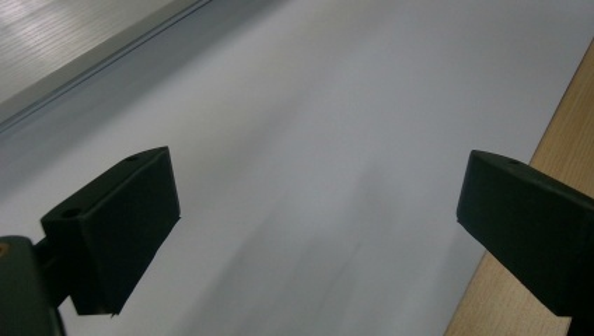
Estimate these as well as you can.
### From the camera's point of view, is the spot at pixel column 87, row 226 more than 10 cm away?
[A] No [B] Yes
A

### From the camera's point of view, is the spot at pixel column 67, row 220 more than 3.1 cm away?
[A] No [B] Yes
B

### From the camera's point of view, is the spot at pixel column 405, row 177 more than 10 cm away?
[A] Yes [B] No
A

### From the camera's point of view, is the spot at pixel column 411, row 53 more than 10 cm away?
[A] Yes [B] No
A

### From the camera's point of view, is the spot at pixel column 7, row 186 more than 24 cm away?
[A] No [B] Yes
A

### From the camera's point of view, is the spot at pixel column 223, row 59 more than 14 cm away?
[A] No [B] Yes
B

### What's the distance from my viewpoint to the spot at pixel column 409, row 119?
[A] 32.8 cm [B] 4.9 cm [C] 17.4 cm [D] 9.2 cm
C

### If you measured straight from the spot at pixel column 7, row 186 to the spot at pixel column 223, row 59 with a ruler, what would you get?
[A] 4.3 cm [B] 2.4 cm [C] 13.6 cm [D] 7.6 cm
C

